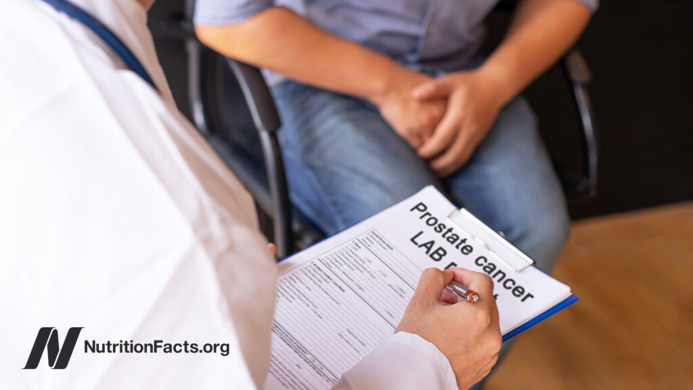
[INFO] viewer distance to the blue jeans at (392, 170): 111.5 cm
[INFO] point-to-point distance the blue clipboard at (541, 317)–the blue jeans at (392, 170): 35.5 cm
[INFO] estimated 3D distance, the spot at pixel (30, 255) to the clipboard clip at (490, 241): 52.7 cm
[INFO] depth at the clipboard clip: 91.6 cm
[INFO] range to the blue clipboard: 83.7 cm
